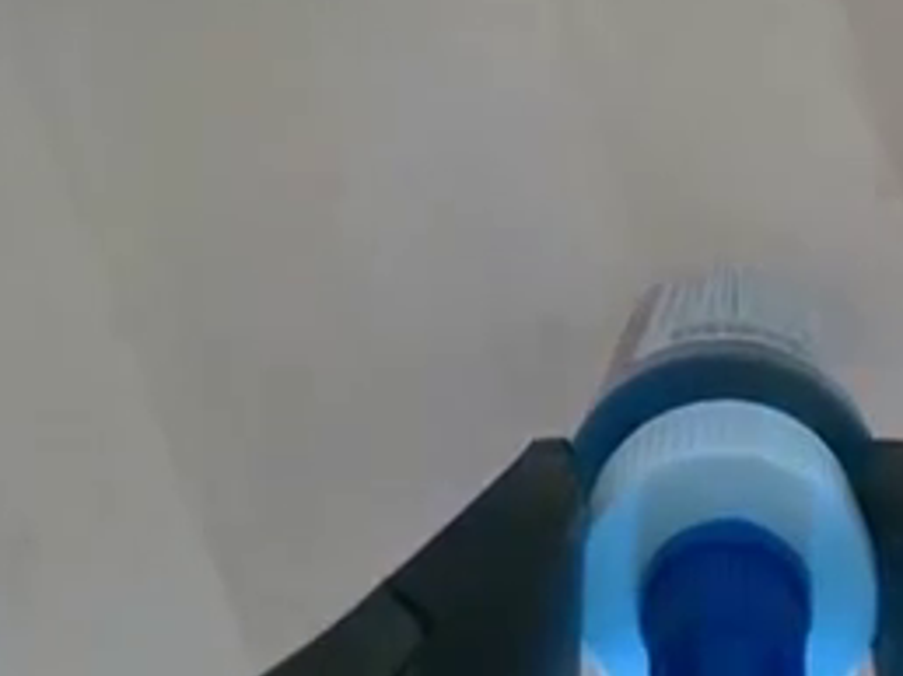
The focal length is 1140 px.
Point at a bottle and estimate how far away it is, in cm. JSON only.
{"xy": [722, 432], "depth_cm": 9.7}
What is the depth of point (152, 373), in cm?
20.7
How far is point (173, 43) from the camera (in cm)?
20.2
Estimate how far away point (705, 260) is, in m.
0.21
